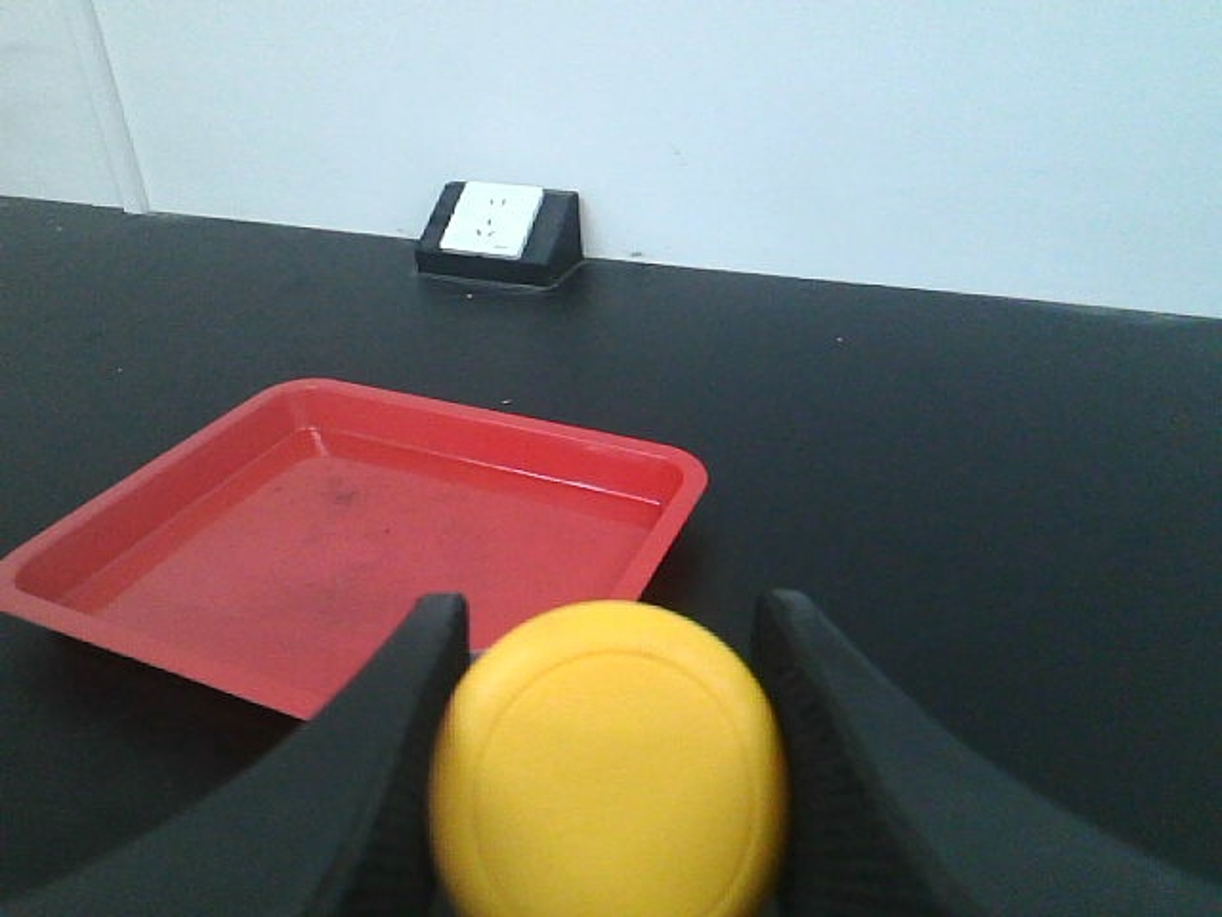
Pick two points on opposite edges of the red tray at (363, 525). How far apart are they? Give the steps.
True size ~ 31.6 cm
Endpoints: (67, 633), (610, 435)
Apparent size = sqrt((610 - 67)**2 + (633 - 435)**2) = 578 px
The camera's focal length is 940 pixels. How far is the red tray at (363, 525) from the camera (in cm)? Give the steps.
Distance from the camera = focal length * true size / apparent size = 940 * 31.6 / 578 = 51.4 cm
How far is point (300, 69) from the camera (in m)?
1.00
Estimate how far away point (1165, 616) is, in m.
0.50
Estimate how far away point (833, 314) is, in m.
0.84
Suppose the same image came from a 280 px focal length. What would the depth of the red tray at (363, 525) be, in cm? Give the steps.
Distance from the camera = focal length * true size / apparent size = 280 * 31.6 / 578 = 15.3 cm
